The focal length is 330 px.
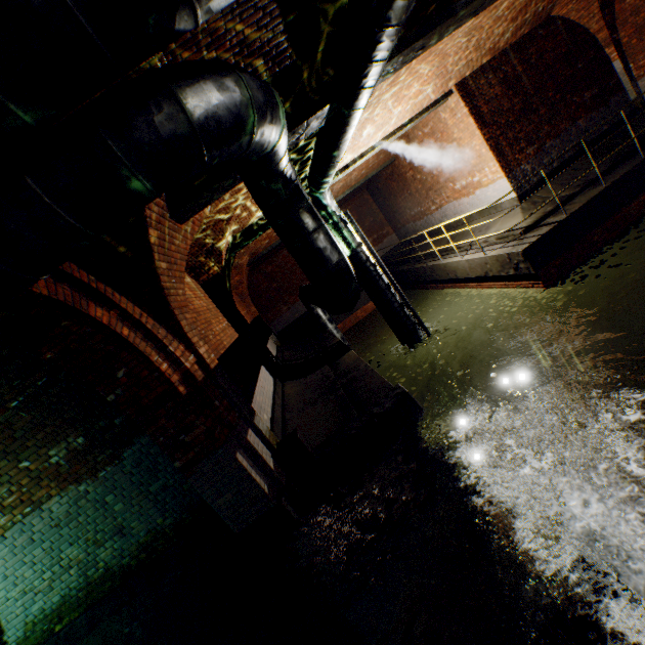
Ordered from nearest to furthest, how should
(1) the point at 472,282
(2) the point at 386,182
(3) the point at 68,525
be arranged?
(3) the point at 68,525 → (1) the point at 472,282 → (2) the point at 386,182

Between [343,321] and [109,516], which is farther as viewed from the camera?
[343,321]

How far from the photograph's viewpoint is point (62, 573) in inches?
190

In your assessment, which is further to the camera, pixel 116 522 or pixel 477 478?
pixel 116 522

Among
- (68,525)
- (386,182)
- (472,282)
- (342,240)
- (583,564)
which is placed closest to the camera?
(68,525)

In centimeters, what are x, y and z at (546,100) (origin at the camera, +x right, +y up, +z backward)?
(682, 677, -1000)

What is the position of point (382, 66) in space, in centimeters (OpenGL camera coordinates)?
(69, 299, -382)

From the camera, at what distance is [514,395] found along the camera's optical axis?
1102 cm

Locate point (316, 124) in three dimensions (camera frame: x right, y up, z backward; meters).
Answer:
(-0.09, 2.96, -4.90)

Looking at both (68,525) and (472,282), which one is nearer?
(68,525)

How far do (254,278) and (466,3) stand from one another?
1586 centimetres

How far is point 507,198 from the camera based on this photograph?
1050 cm

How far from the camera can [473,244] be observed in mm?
11020

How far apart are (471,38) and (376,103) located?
2.89 metres

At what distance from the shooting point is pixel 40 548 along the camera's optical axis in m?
4.73

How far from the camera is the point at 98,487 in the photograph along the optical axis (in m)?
4.74

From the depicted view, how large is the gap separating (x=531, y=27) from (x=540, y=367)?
10.2 m

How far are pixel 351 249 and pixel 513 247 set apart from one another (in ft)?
14.0

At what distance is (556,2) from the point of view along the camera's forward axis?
9.25m

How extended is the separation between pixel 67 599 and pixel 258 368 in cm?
518

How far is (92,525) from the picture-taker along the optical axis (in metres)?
4.80

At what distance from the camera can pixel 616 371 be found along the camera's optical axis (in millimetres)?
8626

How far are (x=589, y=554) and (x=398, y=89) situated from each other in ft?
34.5
